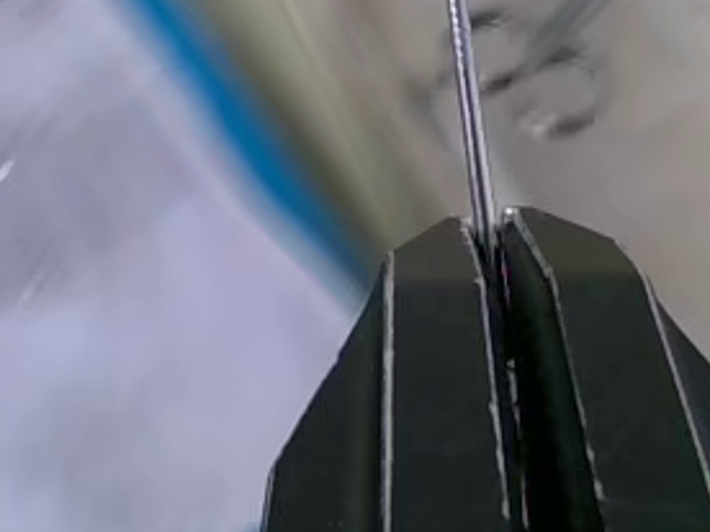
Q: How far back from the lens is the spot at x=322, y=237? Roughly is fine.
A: about 8 in
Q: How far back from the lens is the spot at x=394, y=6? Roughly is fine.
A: about 10 in
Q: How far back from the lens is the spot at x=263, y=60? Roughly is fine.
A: about 10 in
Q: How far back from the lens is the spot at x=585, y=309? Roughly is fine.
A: about 3 in
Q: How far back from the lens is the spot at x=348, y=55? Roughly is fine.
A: about 10 in
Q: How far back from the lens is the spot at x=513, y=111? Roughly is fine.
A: about 10 in
